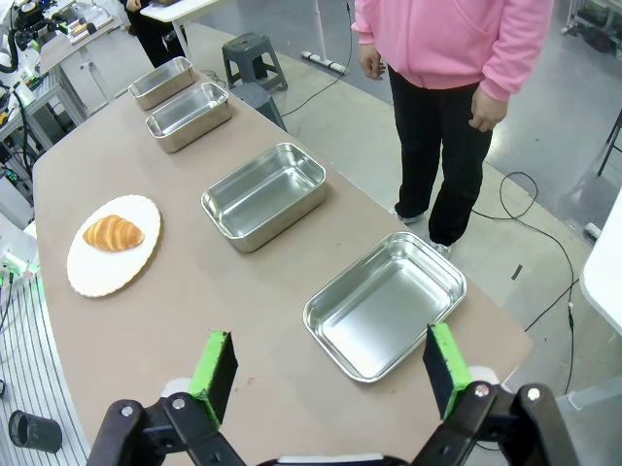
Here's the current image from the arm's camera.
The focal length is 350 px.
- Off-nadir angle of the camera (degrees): 35
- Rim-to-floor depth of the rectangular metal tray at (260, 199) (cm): 5
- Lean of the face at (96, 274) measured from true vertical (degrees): 83
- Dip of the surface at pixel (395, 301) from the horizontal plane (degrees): 2
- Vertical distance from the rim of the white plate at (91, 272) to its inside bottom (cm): 1
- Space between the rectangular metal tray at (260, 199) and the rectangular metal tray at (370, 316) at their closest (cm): 13
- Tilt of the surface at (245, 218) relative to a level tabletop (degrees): 0
